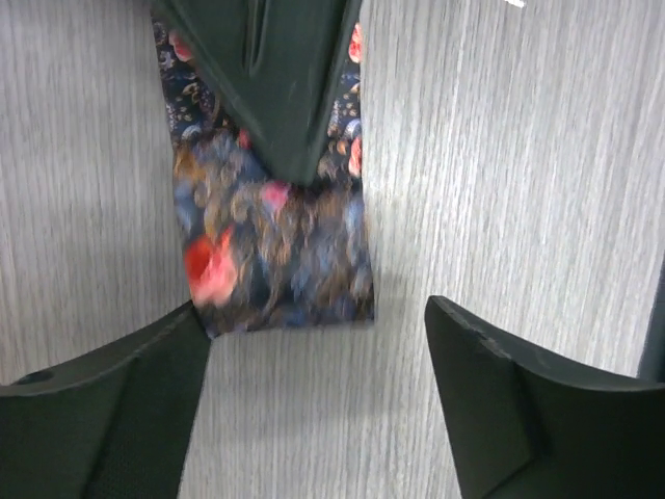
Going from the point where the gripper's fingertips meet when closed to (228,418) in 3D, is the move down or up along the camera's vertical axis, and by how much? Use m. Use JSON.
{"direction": "down", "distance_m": 0.049}

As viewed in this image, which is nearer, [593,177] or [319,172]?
[319,172]

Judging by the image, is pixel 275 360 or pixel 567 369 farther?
pixel 275 360

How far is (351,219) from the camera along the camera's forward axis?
120 millimetres

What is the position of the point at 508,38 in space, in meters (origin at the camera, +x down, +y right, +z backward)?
(-0.081, 0.067, -0.153)

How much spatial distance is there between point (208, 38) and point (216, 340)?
4.10 inches

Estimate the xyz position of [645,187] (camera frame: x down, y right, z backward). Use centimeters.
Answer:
(-2.8, 13.8, -17.8)

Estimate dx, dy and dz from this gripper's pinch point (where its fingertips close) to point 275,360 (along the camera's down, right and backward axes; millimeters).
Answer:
(25, -20, -13)

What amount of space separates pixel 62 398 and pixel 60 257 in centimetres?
9.7

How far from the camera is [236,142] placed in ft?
0.384

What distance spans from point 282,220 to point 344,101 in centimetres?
4.0

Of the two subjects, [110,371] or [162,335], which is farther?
[162,335]

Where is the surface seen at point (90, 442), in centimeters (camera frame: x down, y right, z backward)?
(3.3, -4.2, -6.9)

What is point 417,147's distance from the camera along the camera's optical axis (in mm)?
155

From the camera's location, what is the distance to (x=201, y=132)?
11.8cm

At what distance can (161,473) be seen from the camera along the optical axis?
99 millimetres

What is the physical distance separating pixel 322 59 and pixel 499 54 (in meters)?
0.088

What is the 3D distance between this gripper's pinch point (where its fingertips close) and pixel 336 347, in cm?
2.7

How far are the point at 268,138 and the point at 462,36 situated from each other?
3.58 inches

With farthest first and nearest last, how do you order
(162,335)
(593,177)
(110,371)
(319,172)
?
(593,177) > (319,172) > (162,335) > (110,371)

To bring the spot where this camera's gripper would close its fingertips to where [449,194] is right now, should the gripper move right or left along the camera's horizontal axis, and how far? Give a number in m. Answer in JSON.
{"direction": "right", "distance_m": 0.049}

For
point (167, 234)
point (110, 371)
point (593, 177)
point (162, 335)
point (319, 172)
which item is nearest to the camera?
point (110, 371)

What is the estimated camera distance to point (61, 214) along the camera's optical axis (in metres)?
0.138

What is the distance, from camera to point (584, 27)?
0.158 metres

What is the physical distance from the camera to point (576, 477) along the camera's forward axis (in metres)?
0.066

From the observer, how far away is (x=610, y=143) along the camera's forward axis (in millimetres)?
170

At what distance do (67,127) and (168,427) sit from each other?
0.102m
